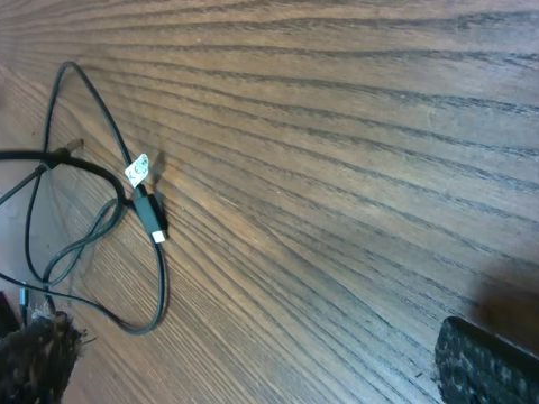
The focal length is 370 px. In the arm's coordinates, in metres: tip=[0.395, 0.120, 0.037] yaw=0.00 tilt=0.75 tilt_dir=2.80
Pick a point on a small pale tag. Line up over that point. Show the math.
Small pale tag: at (136, 172)
Where the gripper would land: (347, 279)
Offset right in the image ≈ -0.130 m
Offset up in the image ≈ 0.028 m
Image right, in the arm's axes = (cos(yaw), sin(yaw)) = (cos(0.00), sin(0.00)) = (1.000, 0.000)
Image up, in the arm's axes = (-sin(yaw), cos(yaw)) = (0.000, 1.000)
Move = offset right × image right + offset up × image up = -0.130 × (1.000, 0.000) + 0.028 × (0.000, 1.000) = (-0.130, 0.028) m
Target = tip + move = (0.395, 0.120) + (-0.130, 0.028) = (0.265, 0.148) m
Length of the move = √((-0.130)² + 0.028²) = 0.133 m
Lined up to begin with (within 0.02 m)? 0.133 ≥ 0.02, so no
